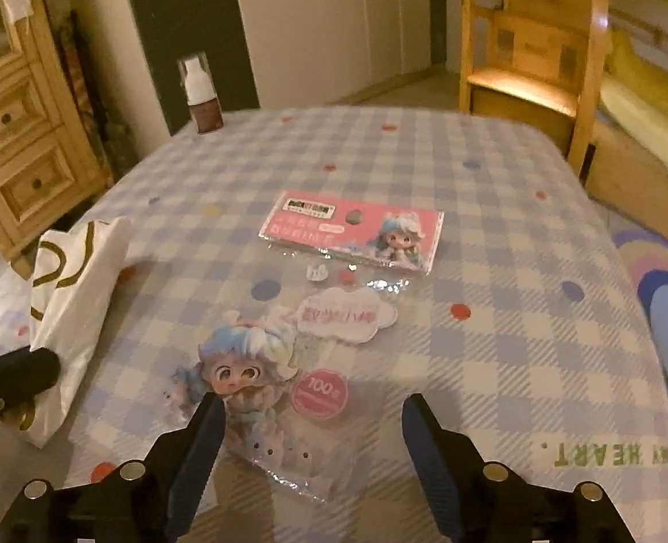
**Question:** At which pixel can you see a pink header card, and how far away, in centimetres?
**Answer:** [354, 230], 20.0 cm

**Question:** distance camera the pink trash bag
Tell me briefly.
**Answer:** I'd need a view that shows the pink trash bag, and this one doesn't.

